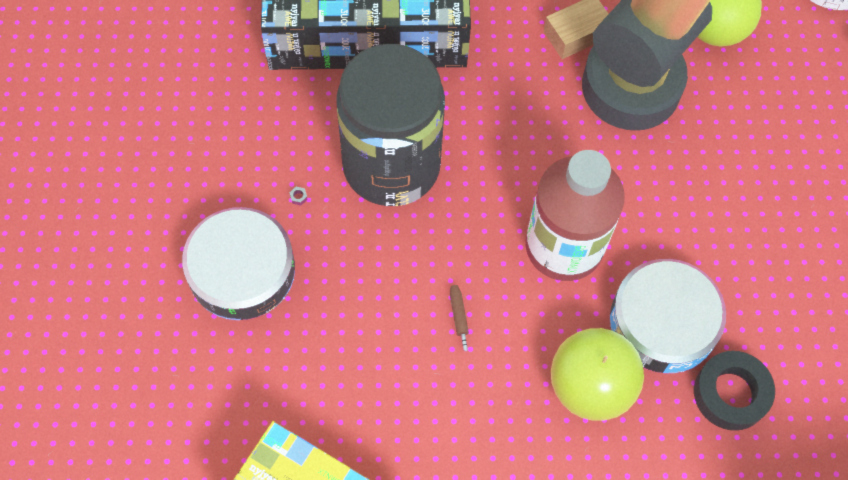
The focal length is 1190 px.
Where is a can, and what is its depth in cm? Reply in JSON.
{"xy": [669, 314], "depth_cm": 90.4}
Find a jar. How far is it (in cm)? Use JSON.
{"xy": [391, 124], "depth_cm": 85.8}
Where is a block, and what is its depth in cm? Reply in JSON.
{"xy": [574, 26], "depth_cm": 101.8}
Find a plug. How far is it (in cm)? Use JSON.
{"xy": [459, 314], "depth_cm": 92.7}
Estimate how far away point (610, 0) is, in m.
1.057
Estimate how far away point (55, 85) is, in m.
1.012
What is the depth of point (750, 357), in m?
0.908
